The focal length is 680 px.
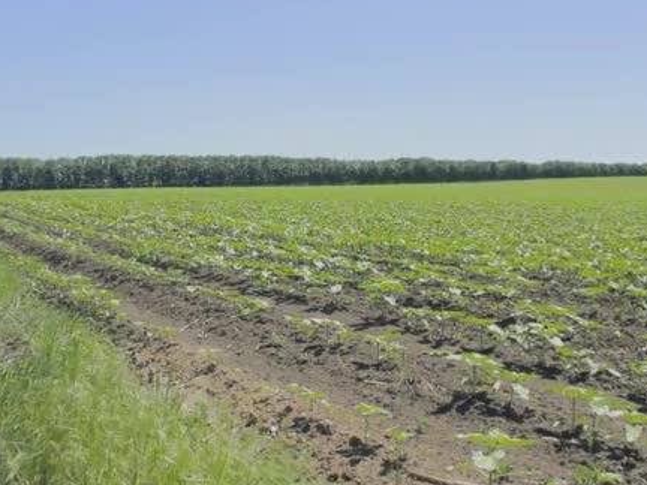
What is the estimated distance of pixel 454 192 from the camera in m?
60.9

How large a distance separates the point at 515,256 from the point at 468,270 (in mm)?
2079

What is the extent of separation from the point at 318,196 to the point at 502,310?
42822mm

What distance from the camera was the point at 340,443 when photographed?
4.84 metres

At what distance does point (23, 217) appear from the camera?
26.8 meters

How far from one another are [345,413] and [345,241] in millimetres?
11143

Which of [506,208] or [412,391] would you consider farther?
[506,208]

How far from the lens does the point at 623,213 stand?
3220 centimetres

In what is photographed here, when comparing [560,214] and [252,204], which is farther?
[252,204]

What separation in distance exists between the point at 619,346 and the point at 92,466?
18.8 feet

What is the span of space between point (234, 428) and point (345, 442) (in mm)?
821

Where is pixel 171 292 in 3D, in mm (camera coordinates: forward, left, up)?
(10382, 2363, -779)

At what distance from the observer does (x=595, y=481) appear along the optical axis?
162 inches

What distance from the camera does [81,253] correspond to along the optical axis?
14323mm

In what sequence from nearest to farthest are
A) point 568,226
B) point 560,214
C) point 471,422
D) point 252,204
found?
point 471,422 → point 568,226 → point 560,214 → point 252,204

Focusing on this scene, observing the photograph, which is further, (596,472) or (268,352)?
(268,352)

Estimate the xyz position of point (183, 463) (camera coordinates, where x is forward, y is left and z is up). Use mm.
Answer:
(3811, 798, -1258)

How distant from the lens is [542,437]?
4894 millimetres

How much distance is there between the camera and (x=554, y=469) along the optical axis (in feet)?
14.6

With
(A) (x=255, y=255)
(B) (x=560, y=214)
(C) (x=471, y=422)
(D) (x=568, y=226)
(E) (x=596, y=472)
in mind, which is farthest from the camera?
(B) (x=560, y=214)

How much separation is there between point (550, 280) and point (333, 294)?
388 cm

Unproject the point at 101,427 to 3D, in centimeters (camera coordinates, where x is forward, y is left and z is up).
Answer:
(417, 140, -116)

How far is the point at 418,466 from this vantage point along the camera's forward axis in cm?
449
